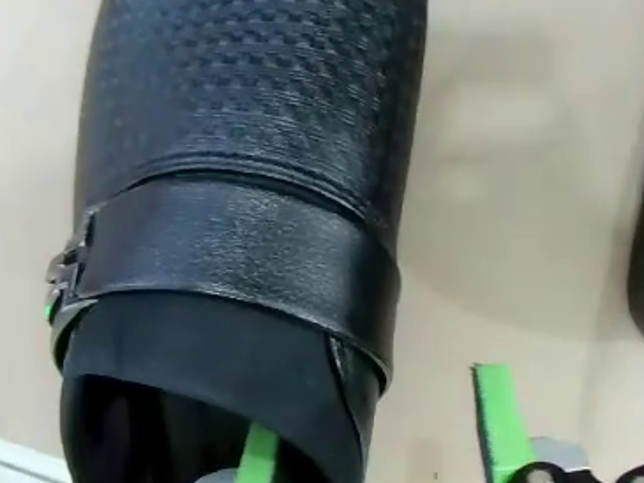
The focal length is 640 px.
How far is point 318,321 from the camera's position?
0.372 feet

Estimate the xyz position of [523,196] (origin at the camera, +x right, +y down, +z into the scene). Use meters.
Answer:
(0.063, -0.014, 0.193)

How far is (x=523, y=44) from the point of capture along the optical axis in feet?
0.593

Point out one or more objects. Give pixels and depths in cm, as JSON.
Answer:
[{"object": "black buckled dress shoe", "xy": [251, 113], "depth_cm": 12.3}]

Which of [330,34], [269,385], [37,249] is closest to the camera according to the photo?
[269,385]

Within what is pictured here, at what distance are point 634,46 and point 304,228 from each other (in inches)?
5.18

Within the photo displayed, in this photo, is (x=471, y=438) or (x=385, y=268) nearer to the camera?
(x=385, y=268)

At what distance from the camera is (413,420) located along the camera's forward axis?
0.705 feet

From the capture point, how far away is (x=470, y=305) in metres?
0.203

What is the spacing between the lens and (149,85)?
5.10 inches

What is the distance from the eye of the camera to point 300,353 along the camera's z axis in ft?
0.365

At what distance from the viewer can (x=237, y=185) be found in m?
0.118

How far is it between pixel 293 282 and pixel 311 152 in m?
0.027

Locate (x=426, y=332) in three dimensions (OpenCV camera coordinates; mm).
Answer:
(34, 30, 206)

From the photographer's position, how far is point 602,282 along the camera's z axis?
199mm

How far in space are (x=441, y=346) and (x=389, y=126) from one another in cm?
9.6

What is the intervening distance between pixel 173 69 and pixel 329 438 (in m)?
0.080

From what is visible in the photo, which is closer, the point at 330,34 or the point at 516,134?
the point at 330,34
